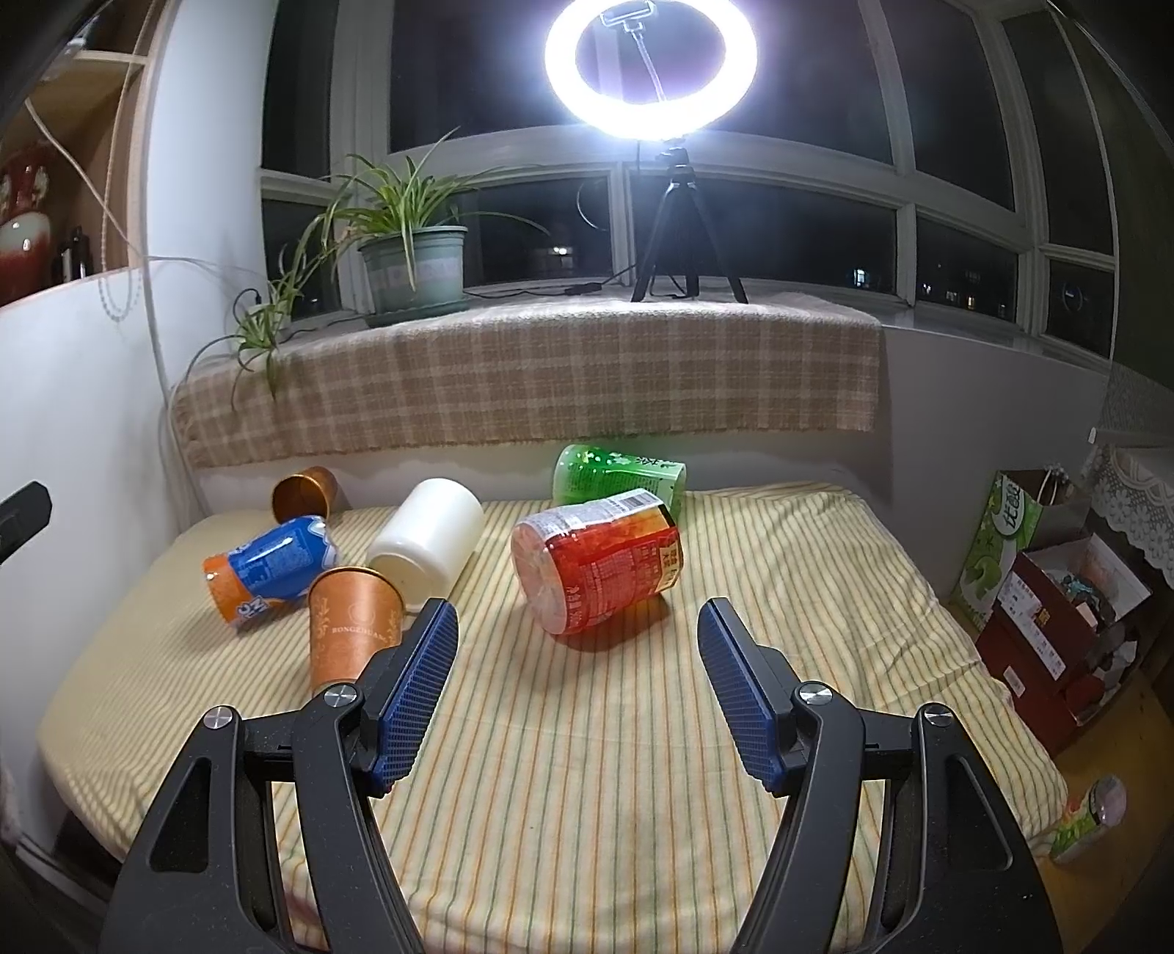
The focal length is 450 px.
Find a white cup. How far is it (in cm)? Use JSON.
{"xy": [430, 544], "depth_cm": 31.1}
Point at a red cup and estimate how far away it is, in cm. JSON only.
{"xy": [599, 562], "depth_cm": 26.7}
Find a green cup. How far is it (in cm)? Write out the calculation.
Pixel: (621, 478)
Opposite edges: (553, 473), (684, 483)
Apparent size = sqrt((684 - 553)**2 + (483 - 473)**2) = 131 px
True size ~ 11.9 cm
Depth = focal length * true size / apparent size = 450 * 11.9 / 131 = 40.9 cm
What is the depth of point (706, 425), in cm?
45.2
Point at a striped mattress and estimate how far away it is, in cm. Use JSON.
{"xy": [661, 771], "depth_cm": 20.0}
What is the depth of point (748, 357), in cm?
41.7
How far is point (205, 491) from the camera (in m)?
0.509
